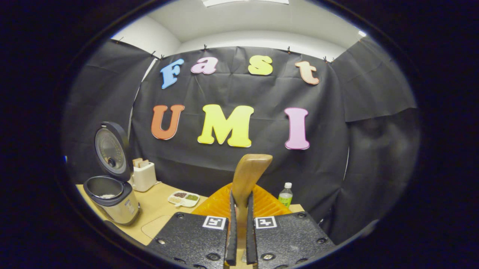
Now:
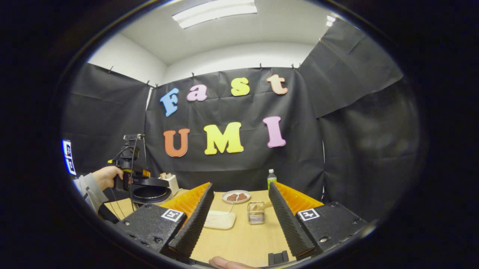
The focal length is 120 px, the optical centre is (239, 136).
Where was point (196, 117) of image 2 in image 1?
[196, 93]
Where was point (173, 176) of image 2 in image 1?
[151, 164]
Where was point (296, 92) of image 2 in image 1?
[327, 87]
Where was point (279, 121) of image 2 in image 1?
[305, 116]
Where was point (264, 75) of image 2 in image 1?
[292, 59]
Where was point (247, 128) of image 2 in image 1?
[262, 117]
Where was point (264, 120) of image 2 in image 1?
[286, 111]
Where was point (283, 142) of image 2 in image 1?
[306, 144]
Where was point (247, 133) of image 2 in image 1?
[259, 123]
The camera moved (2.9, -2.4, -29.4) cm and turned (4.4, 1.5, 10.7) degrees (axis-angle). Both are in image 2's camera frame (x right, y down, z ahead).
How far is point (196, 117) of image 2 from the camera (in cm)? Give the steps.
Same point in image 1: (196, 93)
Lens distortion: too large to triangulate
Depth by eye ≈ 110.5 cm
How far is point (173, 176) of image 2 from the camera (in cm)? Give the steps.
Same point in image 1: (151, 164)
Lens distortion: too large to triangulate
Depth by eye ≈ 83.2 cm
